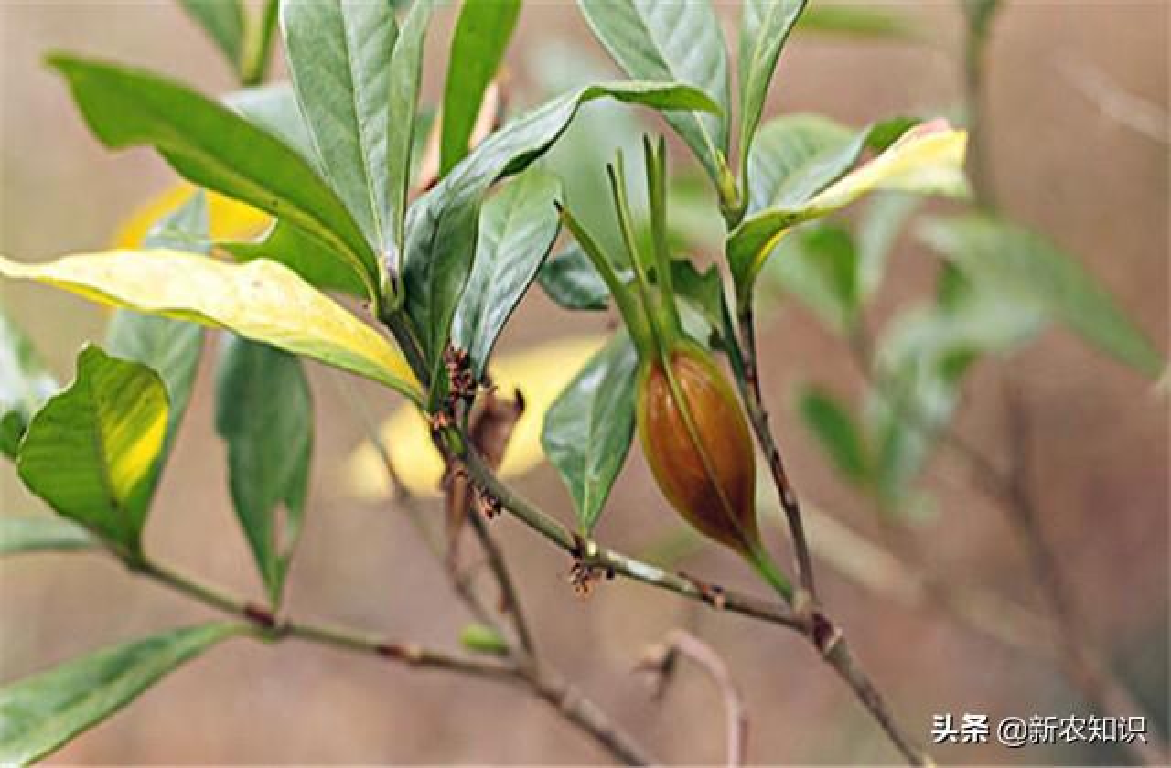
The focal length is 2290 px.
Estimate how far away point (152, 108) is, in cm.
22.2
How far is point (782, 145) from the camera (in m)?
0.31
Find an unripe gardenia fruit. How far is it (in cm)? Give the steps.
Pixel: (699, 447)
Opposite edges: (666, 353), (745, 554)
Size in the image = √((745 − 666)² + (554 − 353)²) = 216 px
Physical size ≈ 2.5 cm
Depth = focal length × physical size ÷ size in the image = 2290 × 2.5 ÷ 216 = 26.5 cm
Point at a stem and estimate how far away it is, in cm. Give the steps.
Pixel: (621, 558)
Opposite edges: (460, 459), (796, 628)
Size in the image = √((796 − 460)² + (628 − 459)²) = 376 px
Physical size ≈ 4.4 cm
Depth = focal length × physical size ÷ size in the image = 2290 × 4.4 ÷ 376 = 26.8 cm
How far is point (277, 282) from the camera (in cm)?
25.2
